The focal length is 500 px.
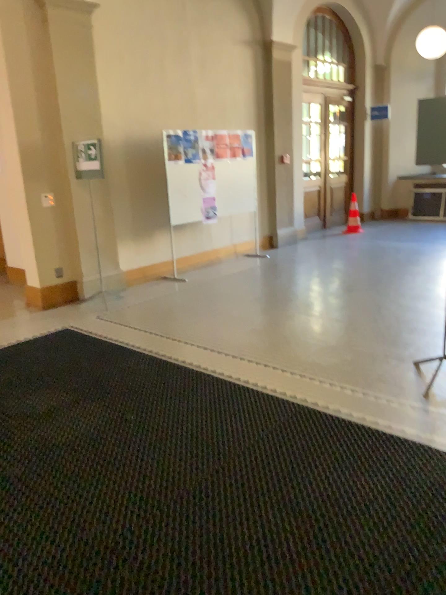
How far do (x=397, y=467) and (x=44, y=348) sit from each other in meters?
3.16

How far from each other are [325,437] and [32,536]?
5.03 feet

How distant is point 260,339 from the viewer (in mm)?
4297

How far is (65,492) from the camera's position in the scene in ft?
7.87

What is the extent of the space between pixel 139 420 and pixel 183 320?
1.95 m

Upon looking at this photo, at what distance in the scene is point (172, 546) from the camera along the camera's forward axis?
2.04 meters

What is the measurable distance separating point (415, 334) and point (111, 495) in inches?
112

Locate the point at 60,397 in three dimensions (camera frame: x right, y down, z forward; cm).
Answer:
(-111, 73, 341)

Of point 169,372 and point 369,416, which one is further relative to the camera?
point 169,372

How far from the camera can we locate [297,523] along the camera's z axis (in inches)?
83.6

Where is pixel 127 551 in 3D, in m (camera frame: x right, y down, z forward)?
(-0.38, 1.06, 2.03)

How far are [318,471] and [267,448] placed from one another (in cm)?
32

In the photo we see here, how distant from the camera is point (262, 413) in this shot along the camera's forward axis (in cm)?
304

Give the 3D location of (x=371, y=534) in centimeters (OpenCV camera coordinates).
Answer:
(61, 99, 203)

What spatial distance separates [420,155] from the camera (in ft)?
10.3

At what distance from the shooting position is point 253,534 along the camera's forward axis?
2072 mm

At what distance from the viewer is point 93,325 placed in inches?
195

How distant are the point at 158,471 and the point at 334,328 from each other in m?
2.42

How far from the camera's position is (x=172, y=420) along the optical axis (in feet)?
9.84
